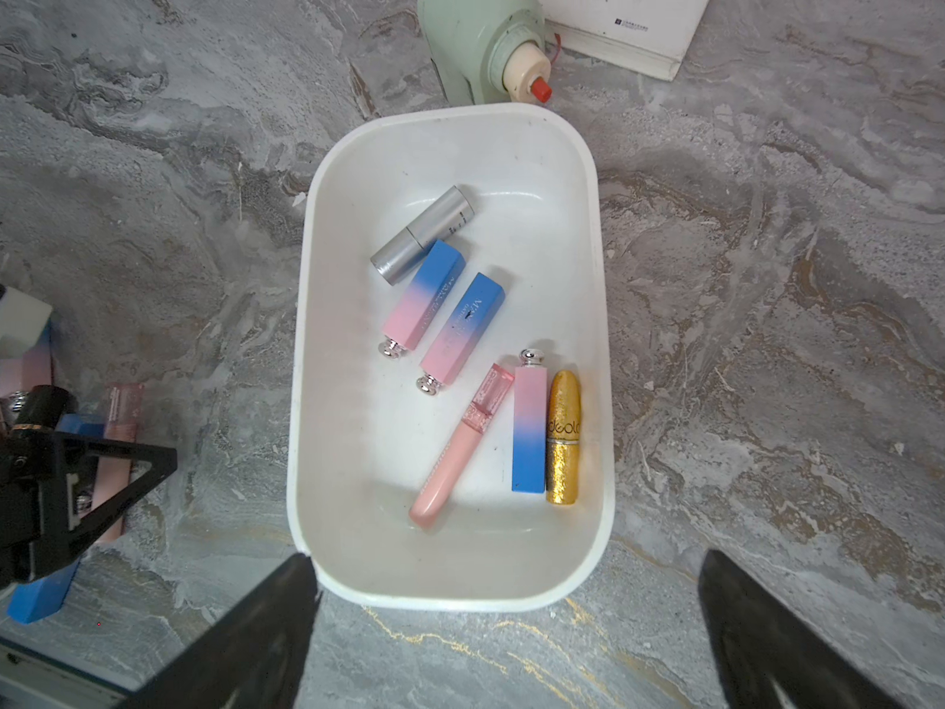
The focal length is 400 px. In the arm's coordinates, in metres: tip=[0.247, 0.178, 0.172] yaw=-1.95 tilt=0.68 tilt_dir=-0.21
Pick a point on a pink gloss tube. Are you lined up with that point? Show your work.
Pink gloss tube: at (462, 444)
Going straight down, the gripper lands at: (548, 494)
Gap right in the image: about -0.053 m
Gap up in the image: about 0.027 m
Image right, in the arm's axes = (cos(yaw), sin(yaw)) = (cos(-1.95), sin(-1.95)) = (-0.370, -0.929)
Image up, in the arm's axes = (-sin(yaw), cos(yaw)) = (0.929, -0.370)
Move = gap right * image right + gap up * image up = -0.053 * (-0.370, -0.929) + 0.027 * (0.929, -0.370) = (0.045, 0.039) m
New position = tip + move = (0.247, 0.178) + (0.045, 0.039) = (0.292, 0.217) m
Length of the move = sqrt(0.045^2 + 0.039^2) = 0.060 m
Lined up (within 0.02 m)? 0.060 >= 0.02, so no
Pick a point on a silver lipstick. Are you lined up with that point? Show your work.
Silver lipstick: at (426, 236)
Going straight down, the gripper lands at: (548, 494)
Gap right in the image: about -0.080 m
Gap up in the image: about 0.154 m
Image right, in the arm's axes = (cos(yaw), sin(yaw)) = (cos(-1.95), sin(-1.95)) = (-0.370, -0.929)
Image up, in the arm's axes = (-sin(yaw), cos(yaw)) = (0.929, -0.370)
Move = gap right * image right + gap up * image up = -0.080 * (-0.370, -0.929) + 0.154 * (0.929, -0.370) = (0.173, 0.017) m
New position = tip + move = (0.247, 0.178) + (0.173, 0.017) = (0.420, 0.195) m
Length of the move = sqrt(0.173^2 + 0.017^2) = 0.174 m
Lined up (within 0.02 m)? 0.174 >= 0.02, so no
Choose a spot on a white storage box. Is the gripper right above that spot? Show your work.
White storage box: at (394, 160)
Going straight down, the gripper lands at: (548, 494)
Gap right in the image: about -0.094 m
Gap up in the image: about 0.193 m
Image right, in the arm's axes = (cos(yaw), sin(yaw)) = (cos(-1.95), sin(-1.95)) = (-0.370, -0.929)
Image up, in the arm's axes = (-sin(yaw), cos(yaw)) = (0.929, -0.370)
Move = gap right * image right + gap up * image up = -0.094 * (-0.370, -0.929) + 0.193 * (0.929, -0.370) = (0.214, 0.016) m
New position = tip + move = (0.247, 0.178) + (0.214, 0.016) = (0.461, 0.194) m
Length of the move = sqrt(0.214^2 + 0.016^2) = 0.215 m
Lined up (within 0.02 m)? 0.215 >= 0.02, so no
